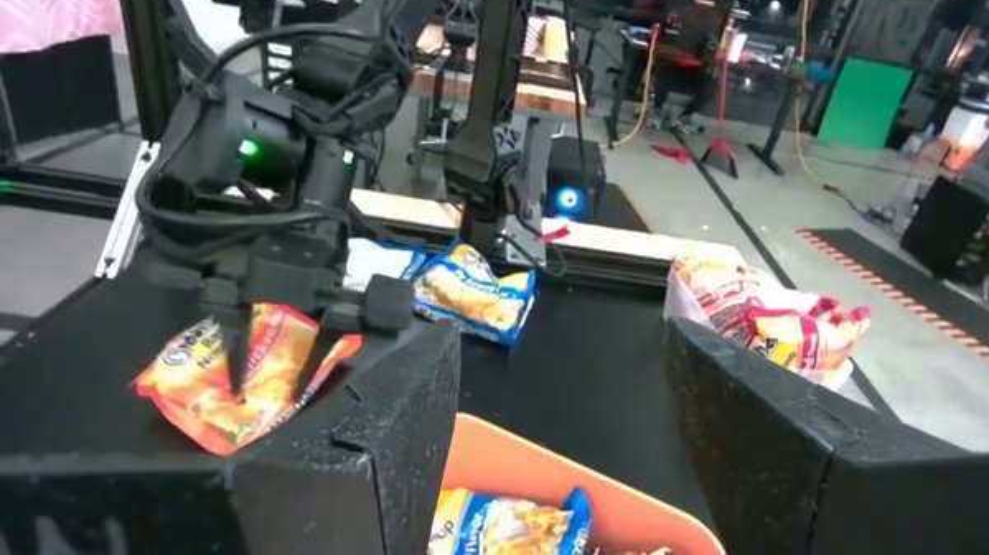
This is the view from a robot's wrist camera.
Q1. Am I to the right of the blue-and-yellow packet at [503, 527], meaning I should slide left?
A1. yep

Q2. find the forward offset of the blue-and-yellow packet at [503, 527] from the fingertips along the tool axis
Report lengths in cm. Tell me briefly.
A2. Still 15.1 cm.

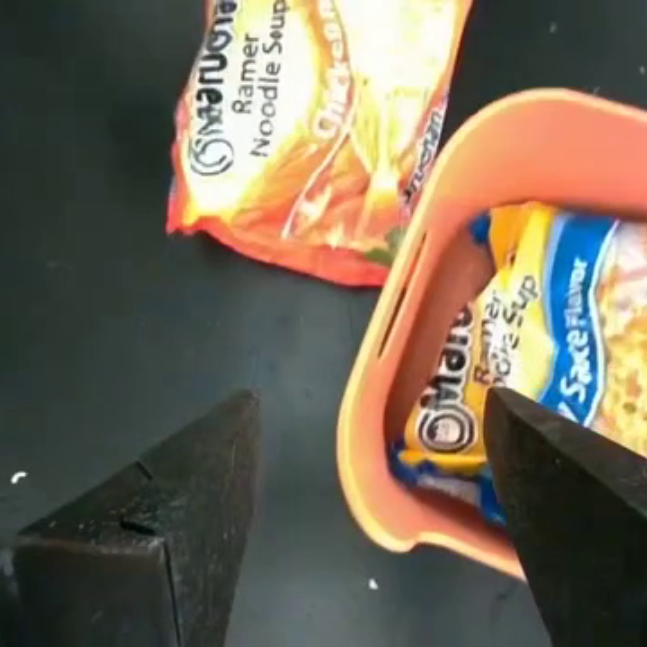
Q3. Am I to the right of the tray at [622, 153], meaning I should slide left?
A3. nope

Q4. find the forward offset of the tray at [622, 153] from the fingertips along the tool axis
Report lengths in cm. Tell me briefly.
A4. Still 9.2 cm.

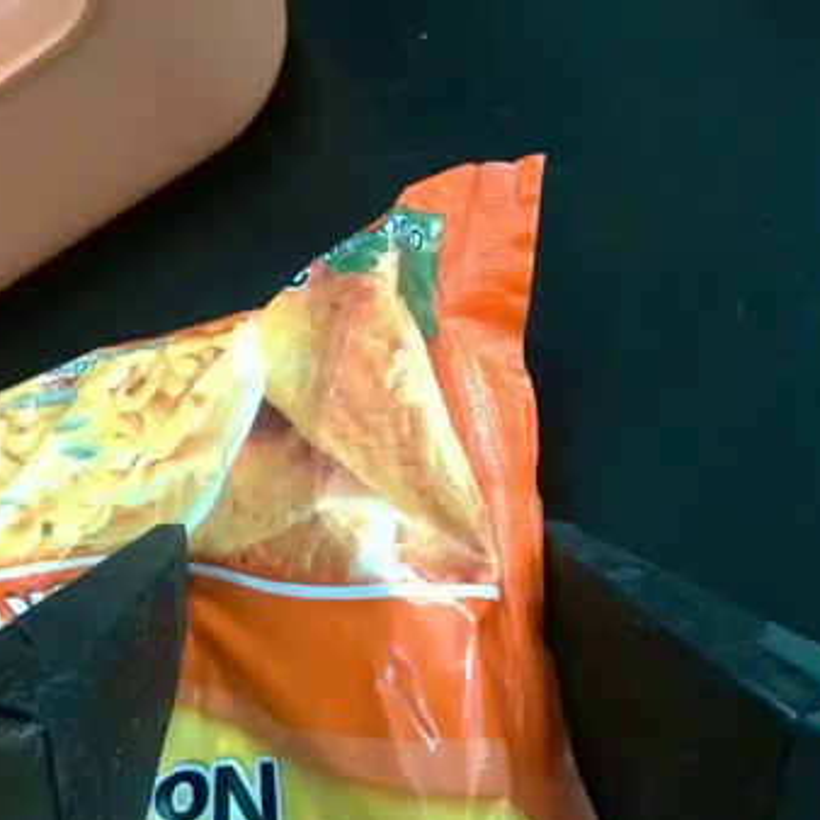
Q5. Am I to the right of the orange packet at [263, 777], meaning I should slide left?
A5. yep

